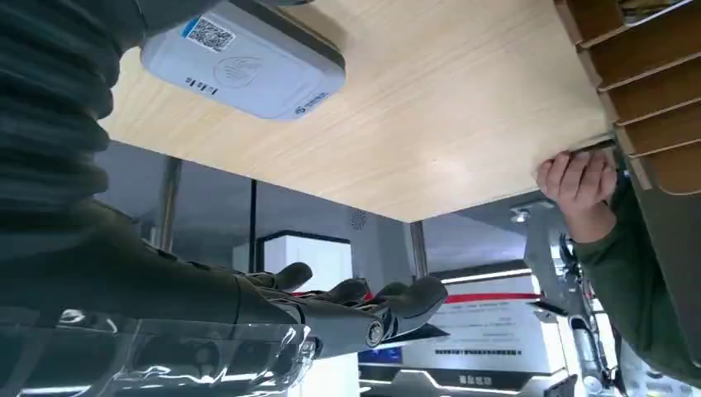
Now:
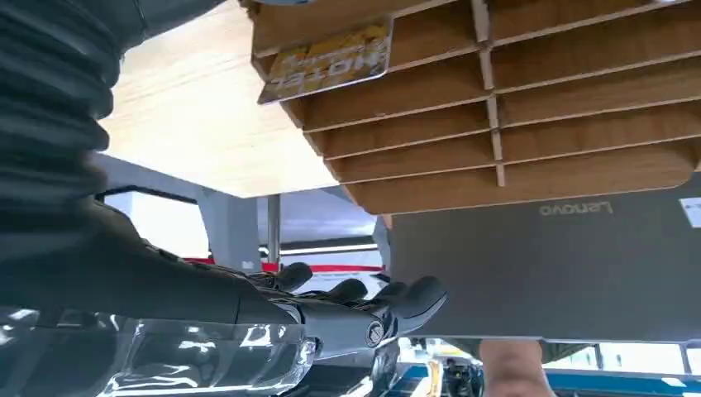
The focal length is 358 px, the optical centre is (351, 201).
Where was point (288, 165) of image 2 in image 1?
[466, 179]
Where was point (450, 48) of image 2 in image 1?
out of view
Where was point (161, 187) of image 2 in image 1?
[310, 229]
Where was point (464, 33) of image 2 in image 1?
out of view
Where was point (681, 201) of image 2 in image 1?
out of view
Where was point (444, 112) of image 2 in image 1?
out of view
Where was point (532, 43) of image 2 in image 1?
out of view
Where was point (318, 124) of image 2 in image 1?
[626, 73]
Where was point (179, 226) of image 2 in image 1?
[328, 264]
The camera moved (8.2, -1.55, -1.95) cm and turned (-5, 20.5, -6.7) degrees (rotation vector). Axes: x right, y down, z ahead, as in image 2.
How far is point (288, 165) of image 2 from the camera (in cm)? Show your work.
Match in image 1: (466, 179)
Lens distortion: small
Without the rotation = (466, 179) rotated by (5, -20.5, 6.7) degrees = (338, 155)
Disparity in x = 338 − 288 = 50 px
Pixels from centre = 338 − 351 = -13 px
Depth = (focal length × move right − pixels from centre × move ahead) ÷ disparity = (358 × 8.2 − (-13) × (-1.95)) ÷ 50 = (2935.6 − 25.35) ÷ 50 = 2910.25 ÷ 50 = 58.2 cm
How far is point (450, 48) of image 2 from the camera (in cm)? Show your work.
Match in image 1: out of view, so can't triangulate
Depth by eye ≈ 15.1 cm
